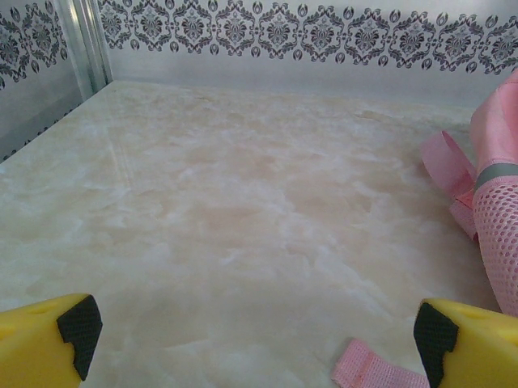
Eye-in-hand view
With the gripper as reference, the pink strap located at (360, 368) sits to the right.
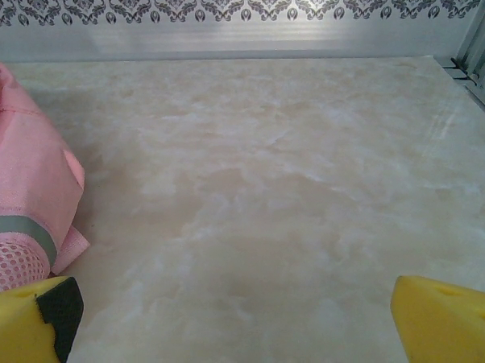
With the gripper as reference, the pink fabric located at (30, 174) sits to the left.
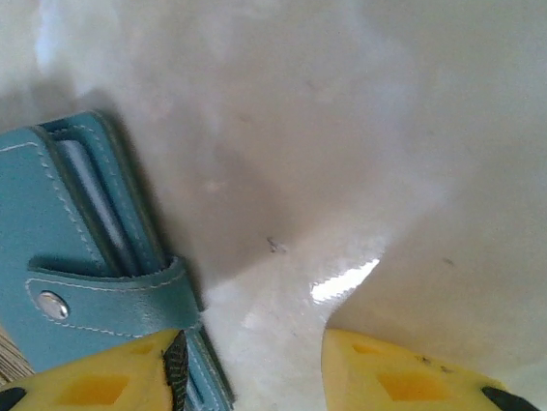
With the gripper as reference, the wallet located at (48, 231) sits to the left.
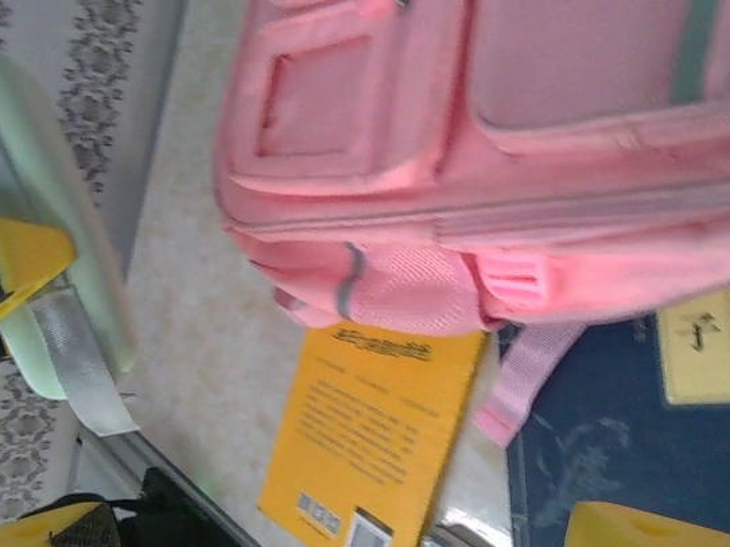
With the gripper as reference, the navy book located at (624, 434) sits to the right.
